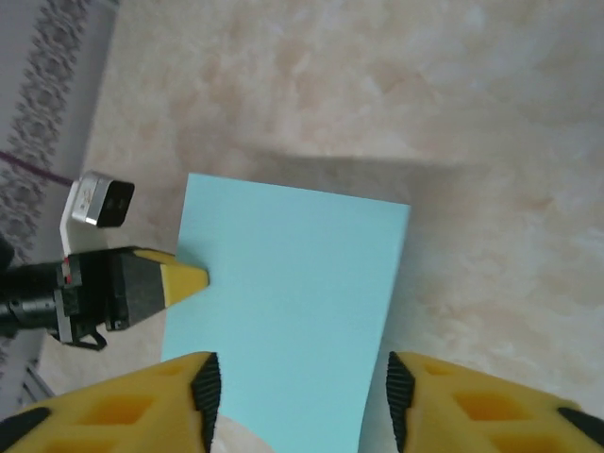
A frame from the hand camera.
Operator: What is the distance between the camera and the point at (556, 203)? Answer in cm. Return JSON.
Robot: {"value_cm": 21.0}
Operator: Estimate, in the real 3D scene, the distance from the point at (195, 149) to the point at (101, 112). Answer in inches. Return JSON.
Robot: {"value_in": 13.1}
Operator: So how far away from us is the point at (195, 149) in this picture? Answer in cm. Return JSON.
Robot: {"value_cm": 44.9}
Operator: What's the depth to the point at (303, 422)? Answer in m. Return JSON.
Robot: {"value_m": 0.255}
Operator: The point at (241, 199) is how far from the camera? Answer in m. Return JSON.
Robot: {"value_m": 0.288}
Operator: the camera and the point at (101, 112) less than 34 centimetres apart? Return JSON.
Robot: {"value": false}
